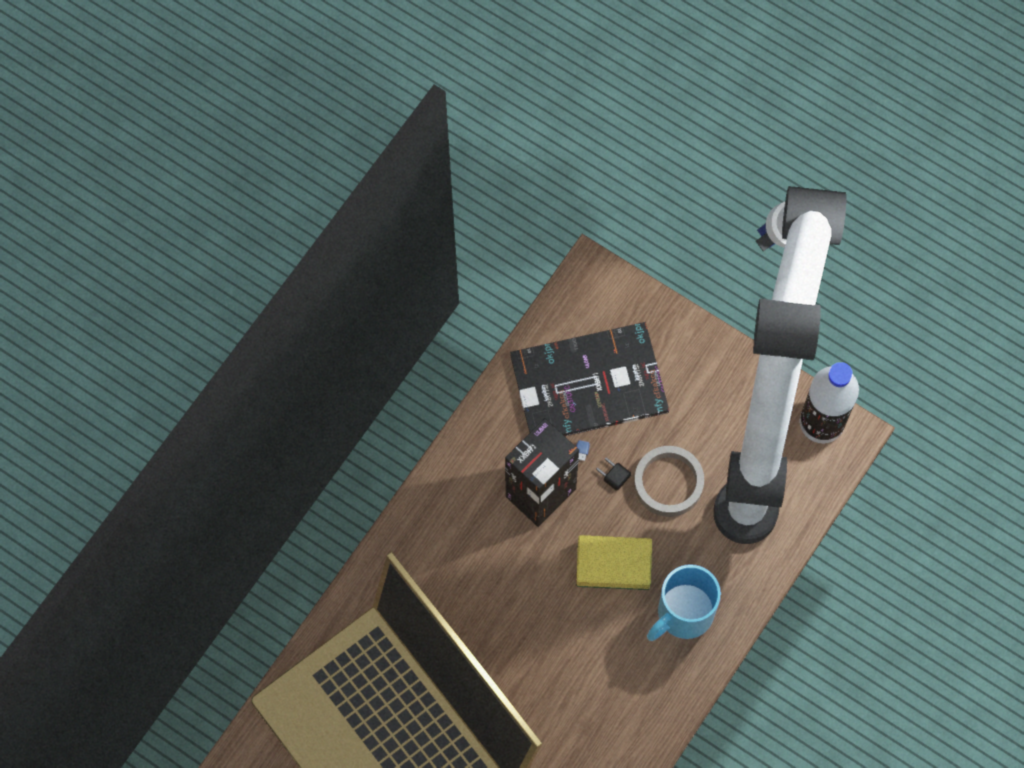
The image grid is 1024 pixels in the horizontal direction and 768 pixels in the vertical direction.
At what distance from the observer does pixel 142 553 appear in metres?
3.358

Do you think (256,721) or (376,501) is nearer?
(256,721)

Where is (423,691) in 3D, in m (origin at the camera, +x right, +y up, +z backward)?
(-0.119, -0.414, -3.279)

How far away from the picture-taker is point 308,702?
3.276 m

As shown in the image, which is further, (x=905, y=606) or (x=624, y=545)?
(x=905, y=606)

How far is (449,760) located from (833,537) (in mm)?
1038

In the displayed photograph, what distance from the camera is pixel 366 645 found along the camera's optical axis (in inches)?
129.92

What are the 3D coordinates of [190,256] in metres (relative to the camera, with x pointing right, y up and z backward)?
(-0.555, 0.220, -4.211)

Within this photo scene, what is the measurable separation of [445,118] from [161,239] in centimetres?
92.0

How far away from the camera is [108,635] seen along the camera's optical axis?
11.277 ft

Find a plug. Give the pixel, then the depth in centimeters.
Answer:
(615, 475), 337.3 centimeters

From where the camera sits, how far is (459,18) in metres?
4.358

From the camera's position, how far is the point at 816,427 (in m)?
3.350

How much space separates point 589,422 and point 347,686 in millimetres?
497

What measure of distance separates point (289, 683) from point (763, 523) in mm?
679

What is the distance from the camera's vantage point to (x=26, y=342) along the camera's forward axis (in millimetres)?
4161

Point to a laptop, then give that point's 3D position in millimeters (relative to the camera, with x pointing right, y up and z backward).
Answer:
(395, 694), at (-157, -418, -3279)

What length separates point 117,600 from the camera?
133.05 inches
